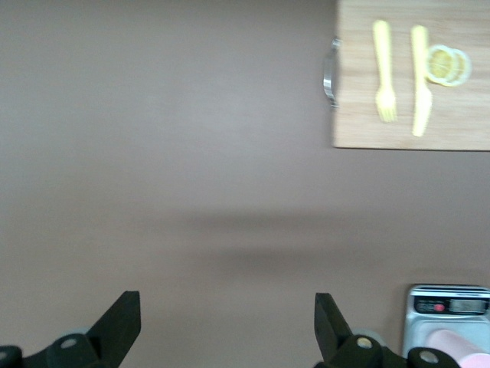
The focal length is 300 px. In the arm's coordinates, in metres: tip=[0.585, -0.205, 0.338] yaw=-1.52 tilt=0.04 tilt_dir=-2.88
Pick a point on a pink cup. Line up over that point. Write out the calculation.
Pink cup: pixel (468, 356)
Spot straight below the gripper: (240, 198)
Gap right in the picture ≈ 0.321 m
Gap up in the picture ≈ -0.215 m
Picture right, in the arm's axes = (cos(yaw), sin(yaw)) = (cos(-1.52), sin(-1.52)) = (0.051, -0.999)
Picture up, in the arm's axes = (-sin(yaw), cos(yaw)) = (0.999, 0.051)
Move = gap right * picture right + gap up * picture up = 0.321 * (0.051, -0.999) + (-0.215) * (0.999, 0.051) = (-0.198, -0.332) m
Goal = tip + move = (0.585, -0.205) + (-0.198, -0.332) = (0.387, -0.537) m
Length of the move = sqrt((-0.198)^2 + (-0.332)^2) = 0.387 m
Already lined up (within 0.02 m)? 0.387 >= 0.02, so no
